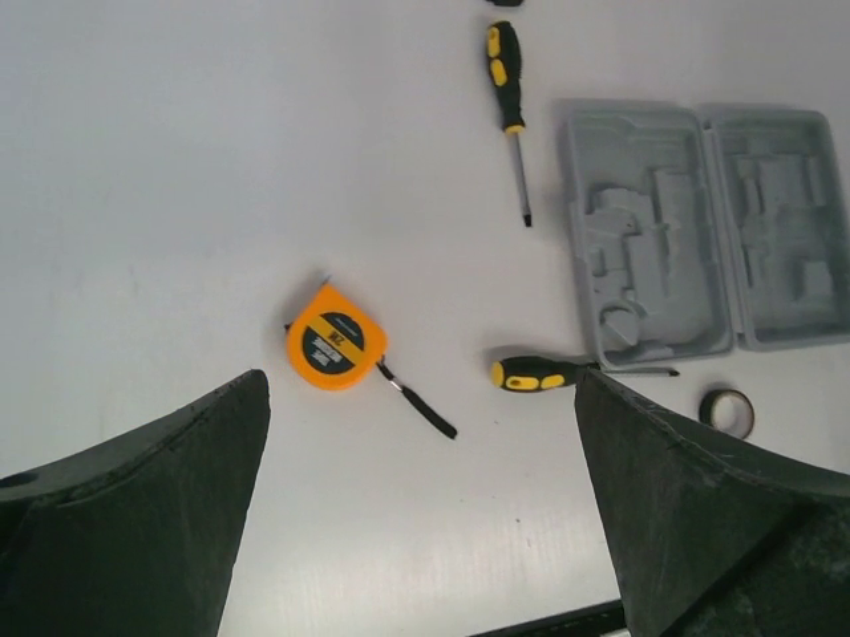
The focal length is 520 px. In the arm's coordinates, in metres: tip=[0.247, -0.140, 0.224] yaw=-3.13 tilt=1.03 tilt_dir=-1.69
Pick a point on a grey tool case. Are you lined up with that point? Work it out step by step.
Grey tool case: at (709, 218)
Spot straight below the gripper: (360, 390)
Gap right in the image ~ 0.275 m
Gap up in the image ~ 0.133 m
Image right, in the arm's axes = (cos(yaw), sin(yaw)) = (cos(-3.13), sin(-3.13)) = (-1.000, -0.012)
Image up, in the arm's axes = (-sin(yaw), cos(yaw)) = (0.012, -1.000)
Move = gap right * image right + gap up * image up = 0.275 * (-1.000, -0.012) + 0.133 * (0.012, -1.000) = (-0.273, -0.136) m
Target = tip + move = (0.247, -0.140) + (-0.273, -0.136) = (-0.026, -0.276) m
Length of the move = sqrt((-0.273)**2 + (-0.136)**2) = 0.305 m
Lined up (within 0.02 m)? 0.305 >= 0.02, so no
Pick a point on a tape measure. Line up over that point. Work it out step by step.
Tape measure: at (335, 344)
Spot straight below the gripper: (360, 390)
Gap right in the image ~ -0.018 m
Gap up in the image ~ 0.029 m
Image right, in the arm's axes = (cos(yaw), sin(yaw)) = (cos(-3.13), sin(-3.13)) = (-1.000, -0.012)
Image up, in the arm's axes = (-sin(yaw), cos(yaw)) = (0.012, -1.000)
Move = gap right * image right + gap up * image up = -0.018 * (-1.000, -0.012) + 0.029 * (0.012, -1.000) = (0.018, -0.029) m
Target = tip + move = (0.247, -0.140) + (0.018, -0.029) = (0.265, -0.169) m
Length of the move = sqrt(0.018**2 + (-0.029)**2) = 0.034 m
Lined up before moving (within 0.02 m)? 0.034 >= 0.02, so no
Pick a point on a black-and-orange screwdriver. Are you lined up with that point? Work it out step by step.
Black-and-orange screwdriver: at (502, 43)
Spot straight below the gripper: (360, 390)
Gap right in the image ~ 0.102 m
Gap up in the image ~ 0.256 m
Image right, in the arm's axes = (cos(yaw), sin(yaw)) = (cos(-3.13), sin(-3.13)) = (-1.000, -0.012)
Image up, in the arm's axes = (-sin(yaw), cos(yaw)) = (0.012, -1.000)
Move = gap right * image right + gap up * image up = 0.102 * (-1.000, -0.012) + 0.256 * (0.012, -1.000) = (-0.099, -0.257) m
Target = tip + move = (0.247, -0.140) + (-0.099, -0.257) = (0.148, -0.397) m
Length of the move = sqrt((-0.099)**2 + (-0.257)**2) = 0.275 m
Lined up (within 0.02 m)? 0.275 >= 0.02, so no
